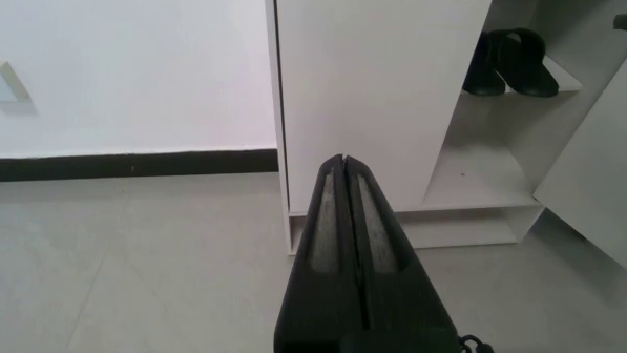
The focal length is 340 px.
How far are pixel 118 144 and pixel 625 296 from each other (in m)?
1.231

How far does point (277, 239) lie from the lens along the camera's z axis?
2.623 feet

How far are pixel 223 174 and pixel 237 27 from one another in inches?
15.27

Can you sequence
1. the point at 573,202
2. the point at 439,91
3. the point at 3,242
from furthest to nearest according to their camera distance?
the point at 3,242 > the point at 573,202 > the point at 439,91

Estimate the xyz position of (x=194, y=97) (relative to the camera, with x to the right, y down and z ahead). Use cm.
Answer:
(-27.7, -18.3, 78.9)

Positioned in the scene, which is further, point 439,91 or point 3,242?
point 3,242

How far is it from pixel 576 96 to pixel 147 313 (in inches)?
35.59

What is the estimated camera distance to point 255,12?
2.231ft

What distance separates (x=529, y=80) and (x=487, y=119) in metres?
0.289

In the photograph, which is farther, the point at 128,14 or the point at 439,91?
the point at 128,14

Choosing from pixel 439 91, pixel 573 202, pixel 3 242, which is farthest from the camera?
pixel 3 242

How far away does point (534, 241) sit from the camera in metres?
0.819

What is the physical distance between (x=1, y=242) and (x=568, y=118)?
1.224 metres

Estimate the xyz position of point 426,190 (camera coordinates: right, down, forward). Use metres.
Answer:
(0.237, 0.030, 0.719)

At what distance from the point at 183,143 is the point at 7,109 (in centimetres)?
38.3

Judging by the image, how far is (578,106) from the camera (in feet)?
1.962

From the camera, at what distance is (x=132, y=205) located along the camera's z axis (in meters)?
0.848

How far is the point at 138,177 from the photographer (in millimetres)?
910

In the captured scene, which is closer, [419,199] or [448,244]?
[419,199]

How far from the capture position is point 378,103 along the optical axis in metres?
0.513

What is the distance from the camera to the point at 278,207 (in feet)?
2.807

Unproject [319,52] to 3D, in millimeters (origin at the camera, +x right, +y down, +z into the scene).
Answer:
(7, -164, 452)

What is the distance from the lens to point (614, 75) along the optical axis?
530mm
